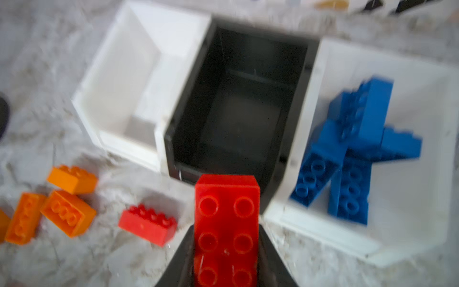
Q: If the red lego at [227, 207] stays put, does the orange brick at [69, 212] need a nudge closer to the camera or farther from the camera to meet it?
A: closer
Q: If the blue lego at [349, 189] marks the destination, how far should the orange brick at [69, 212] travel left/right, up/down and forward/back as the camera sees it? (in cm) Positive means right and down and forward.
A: +35.7, -4.0, -3.6
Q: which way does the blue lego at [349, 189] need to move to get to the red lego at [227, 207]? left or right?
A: left
